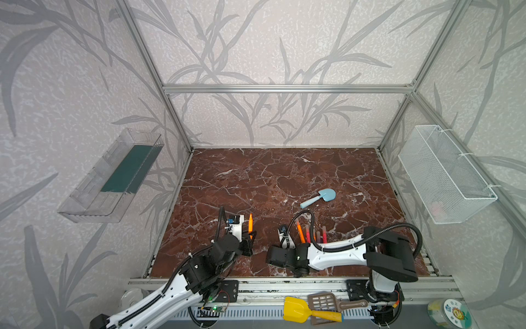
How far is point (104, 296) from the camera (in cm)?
66.9
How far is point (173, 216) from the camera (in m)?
0.957
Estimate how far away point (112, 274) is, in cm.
69.0
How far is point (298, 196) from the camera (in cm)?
101.7
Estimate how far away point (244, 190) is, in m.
1.046
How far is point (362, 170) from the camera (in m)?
1.137
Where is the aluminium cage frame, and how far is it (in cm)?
(294, 284), 77.9 cm
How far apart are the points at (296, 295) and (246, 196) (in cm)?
48.1
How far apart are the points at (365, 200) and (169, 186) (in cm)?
102.0
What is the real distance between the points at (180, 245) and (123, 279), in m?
0.210
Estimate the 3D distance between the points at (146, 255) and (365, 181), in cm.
110.6
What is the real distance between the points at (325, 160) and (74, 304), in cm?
113.2
